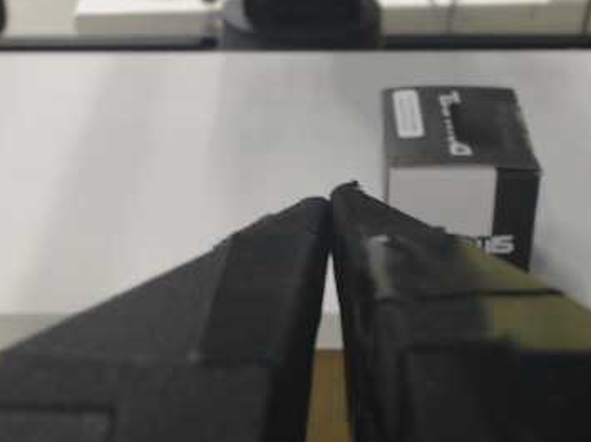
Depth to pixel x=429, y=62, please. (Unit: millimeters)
548 mm
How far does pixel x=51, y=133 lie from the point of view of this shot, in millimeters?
482 mm
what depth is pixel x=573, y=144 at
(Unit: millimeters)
468 mm
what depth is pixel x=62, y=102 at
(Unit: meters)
0.509 m
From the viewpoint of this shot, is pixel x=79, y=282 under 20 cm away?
nope
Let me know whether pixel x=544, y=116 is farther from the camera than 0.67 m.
nope
